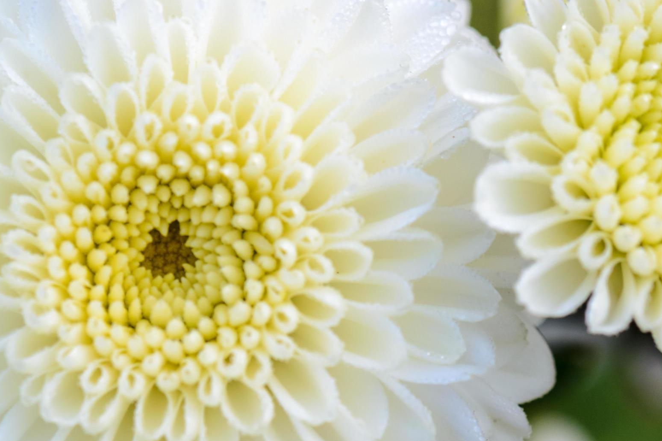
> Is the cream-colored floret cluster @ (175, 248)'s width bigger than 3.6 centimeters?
No.
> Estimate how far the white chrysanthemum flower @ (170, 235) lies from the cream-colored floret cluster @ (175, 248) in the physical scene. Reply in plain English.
A straight line from the cream-colored floret cluster @ (175, 248) to the white chrysanthemum flower @ (170, 235) would be 0.1 centimeters long.
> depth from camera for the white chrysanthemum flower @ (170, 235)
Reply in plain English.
The white chrysanthemum flower @ (170, 235) is at a depth of 10.2 centimeters.
